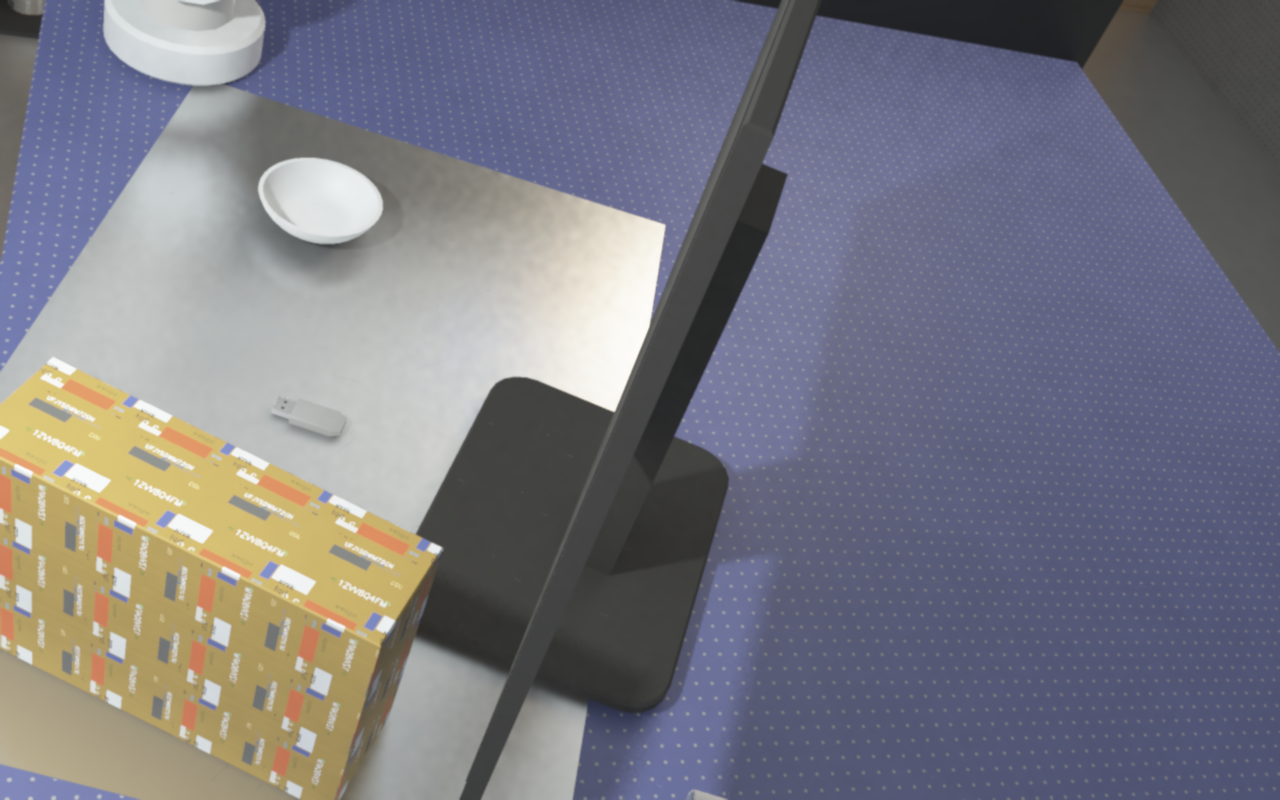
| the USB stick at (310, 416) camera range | 85.4 cm. |
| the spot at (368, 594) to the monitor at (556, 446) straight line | 30.3 cm. |
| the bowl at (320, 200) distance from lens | 100.3 cm. |
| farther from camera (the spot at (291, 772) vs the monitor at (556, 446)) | The monitor at (556, 446). |
